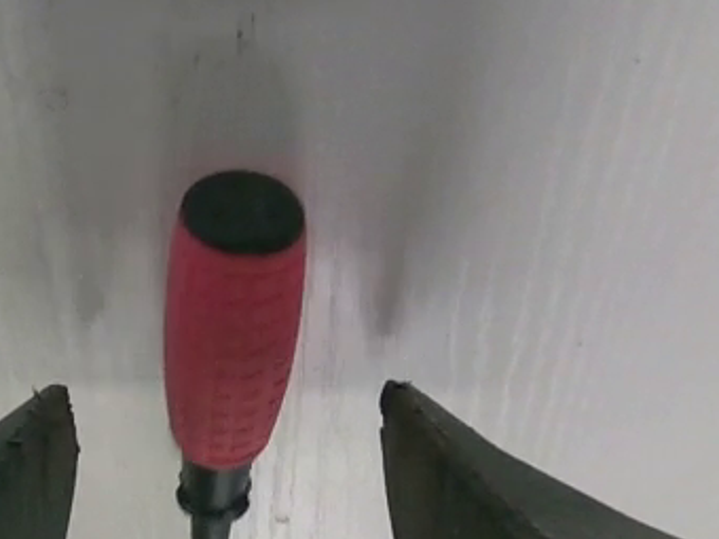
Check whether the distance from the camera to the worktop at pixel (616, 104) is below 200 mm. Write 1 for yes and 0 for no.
1
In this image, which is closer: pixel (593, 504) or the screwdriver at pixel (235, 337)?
Pretty sure it's pixel (593, 504).
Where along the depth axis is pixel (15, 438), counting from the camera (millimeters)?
Pixel (15, 438) sits about 104 mm away.
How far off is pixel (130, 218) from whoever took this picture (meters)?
Somewhere near 0.136 m.
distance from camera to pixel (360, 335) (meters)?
Roughly 0.156 m.
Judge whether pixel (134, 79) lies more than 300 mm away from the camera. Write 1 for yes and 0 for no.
0
